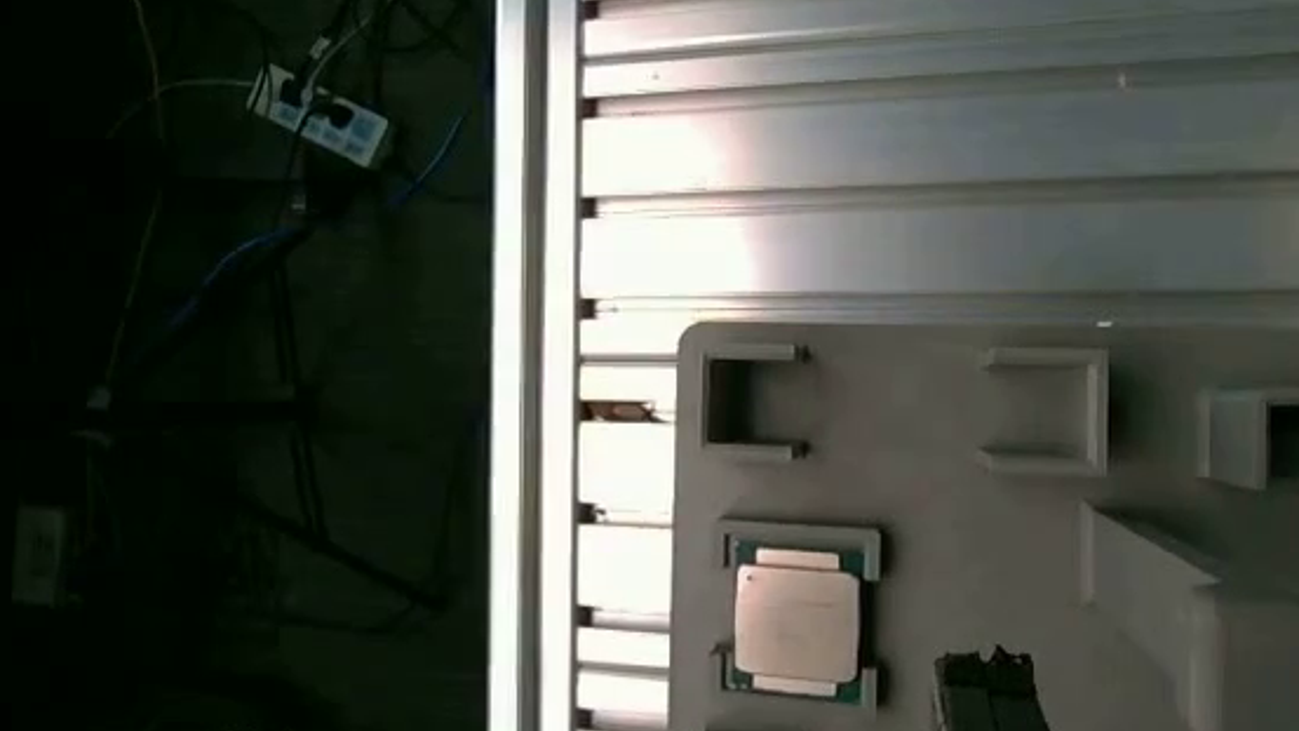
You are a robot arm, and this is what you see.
Using clock directions with 12 straight ahead, is the grey holder block @ (1257,433) nearer 3 o'clock or 9 o'clock for someone behind the camera facing the same way?
Answer: 3 o'clock
Which would a vertical shutter slit moving right-to-left across the frame expose last, the power strip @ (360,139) or the square silver-topped cpu?
Answer: the power strip
Which direction, left or right, should a viewer glance to move from the grey holder block @ (1257,433) over to the square silver-topped cpu in this picture?
Answer: left
I want a half-size crop that excludes the power strip. Which half do I discard, right or left?
Answer: left
Moving straight at a fixed speed, which of the power strip or the grey holder block @ (1257,433) would take the camera fewer seconds to touch?
Answer: the grey holder block
